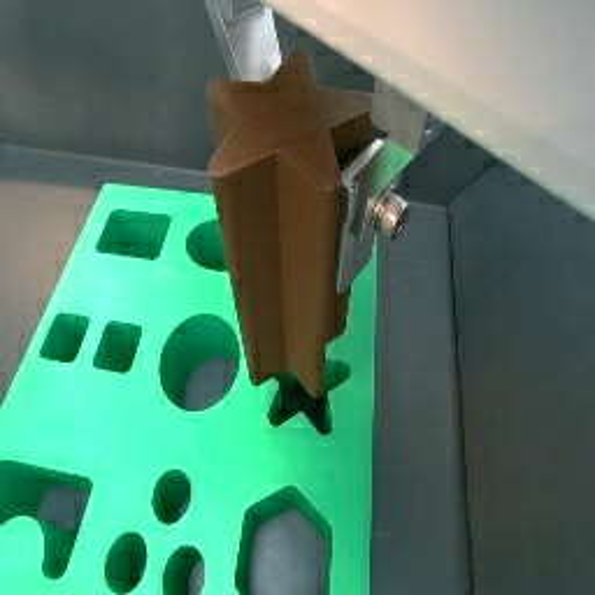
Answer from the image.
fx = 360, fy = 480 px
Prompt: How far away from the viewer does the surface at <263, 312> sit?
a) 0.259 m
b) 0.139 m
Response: b

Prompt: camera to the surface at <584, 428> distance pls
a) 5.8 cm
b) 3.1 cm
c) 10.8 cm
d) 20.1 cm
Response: d

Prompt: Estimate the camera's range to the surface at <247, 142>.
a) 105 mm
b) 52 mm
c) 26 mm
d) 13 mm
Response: a

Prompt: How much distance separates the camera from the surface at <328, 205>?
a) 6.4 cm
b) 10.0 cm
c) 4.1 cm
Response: b

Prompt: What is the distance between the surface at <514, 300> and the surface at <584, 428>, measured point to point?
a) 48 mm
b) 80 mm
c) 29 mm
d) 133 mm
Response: b

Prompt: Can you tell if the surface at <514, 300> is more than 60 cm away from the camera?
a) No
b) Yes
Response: a

